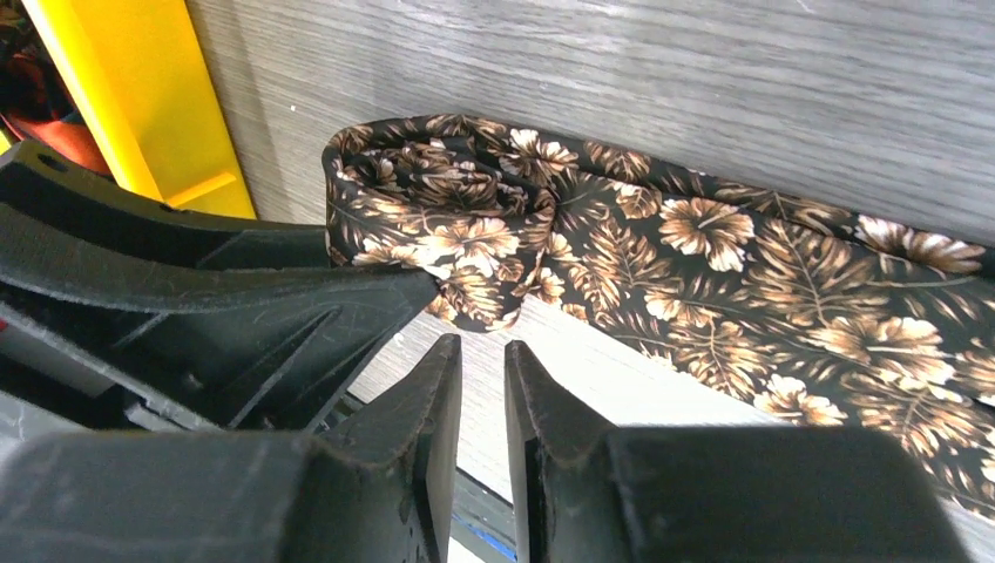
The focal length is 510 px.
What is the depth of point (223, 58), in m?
0.24
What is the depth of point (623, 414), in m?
0.21
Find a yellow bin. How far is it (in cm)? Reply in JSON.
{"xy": [122, 46], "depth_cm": 20.8}
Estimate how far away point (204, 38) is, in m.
0.24
